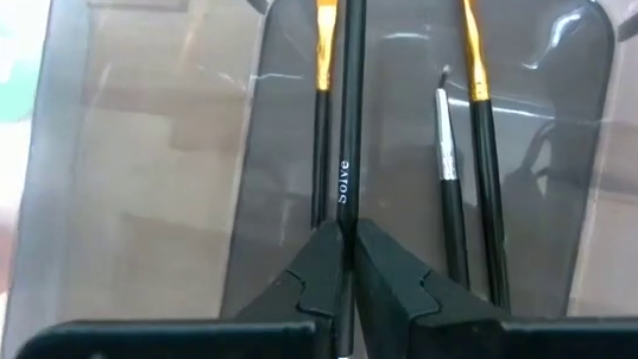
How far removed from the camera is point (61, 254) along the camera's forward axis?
17.5 centimetres

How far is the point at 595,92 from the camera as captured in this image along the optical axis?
12.6cm

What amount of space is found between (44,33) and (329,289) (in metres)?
0.189

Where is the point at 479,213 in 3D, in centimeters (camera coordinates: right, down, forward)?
(5.5, 1.2, 13.4)

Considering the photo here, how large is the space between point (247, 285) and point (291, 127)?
0.065m

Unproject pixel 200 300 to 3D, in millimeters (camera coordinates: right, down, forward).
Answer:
(-49, 49, 159)

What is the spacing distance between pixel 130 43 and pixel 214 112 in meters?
0.051

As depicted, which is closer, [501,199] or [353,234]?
[353,234]

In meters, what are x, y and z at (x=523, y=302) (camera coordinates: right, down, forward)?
(0.069, 0.042, 0.131)

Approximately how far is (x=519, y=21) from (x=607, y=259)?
84 mm

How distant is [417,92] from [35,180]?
17.5 centimetres

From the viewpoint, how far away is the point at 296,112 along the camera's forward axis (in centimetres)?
14.9

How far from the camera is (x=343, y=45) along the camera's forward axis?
0.136m

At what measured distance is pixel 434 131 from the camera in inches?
5.41

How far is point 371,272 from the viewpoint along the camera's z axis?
0.082 meters

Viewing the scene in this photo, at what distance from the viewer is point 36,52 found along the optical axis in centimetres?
17.2

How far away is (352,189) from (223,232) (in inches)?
2.66

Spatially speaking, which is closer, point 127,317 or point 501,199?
point 501,199

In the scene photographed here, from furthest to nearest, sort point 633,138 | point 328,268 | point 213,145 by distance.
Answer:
point 213,145
point 633,138
point 328,268

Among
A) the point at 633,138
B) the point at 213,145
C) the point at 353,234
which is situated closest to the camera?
the point at 353,234

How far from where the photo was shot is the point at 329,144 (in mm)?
145

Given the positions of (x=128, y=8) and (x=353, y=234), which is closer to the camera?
(x=353, y=234)

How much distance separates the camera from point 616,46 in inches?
4.89
